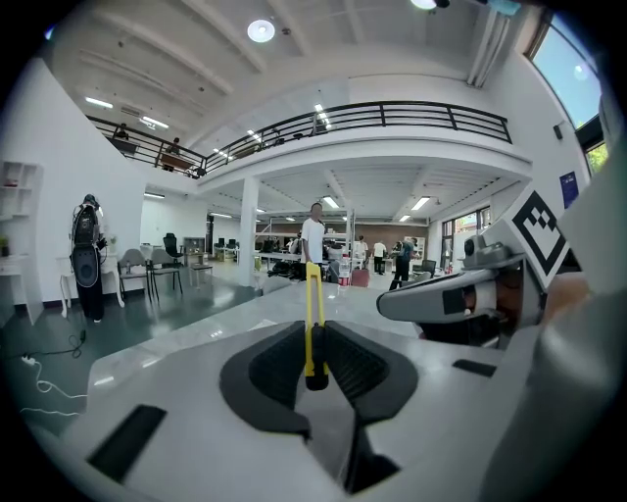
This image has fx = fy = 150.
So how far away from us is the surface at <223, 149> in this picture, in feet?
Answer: It's roughly 11.1 feet from the lens.
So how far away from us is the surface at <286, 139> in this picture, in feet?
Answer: It's roughly 9.1 feet from the lens.
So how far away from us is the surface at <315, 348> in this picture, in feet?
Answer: It's roughly 0.3 feet from the lens.
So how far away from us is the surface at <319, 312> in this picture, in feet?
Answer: It's roughly 0.4 feet from the lens.
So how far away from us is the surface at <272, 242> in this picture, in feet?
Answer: It's roughly 10.9 feet from the lens.
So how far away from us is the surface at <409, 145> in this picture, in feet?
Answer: It's roughly 5.5 feet from the lens.
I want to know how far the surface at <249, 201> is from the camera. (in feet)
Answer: The surface at <249, 201> sits about 9.3 feet away.
